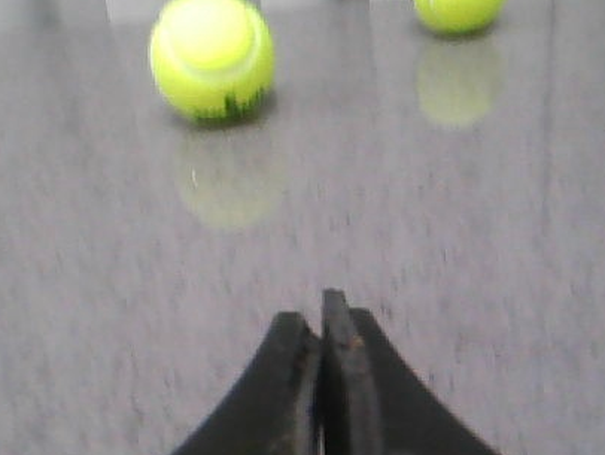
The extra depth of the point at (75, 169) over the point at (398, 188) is 57 mm.
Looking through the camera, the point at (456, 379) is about 214 mm away.
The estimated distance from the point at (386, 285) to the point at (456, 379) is 52 mm.
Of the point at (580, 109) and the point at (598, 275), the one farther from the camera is the point at (580, 109).
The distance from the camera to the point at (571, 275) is 251 mm.
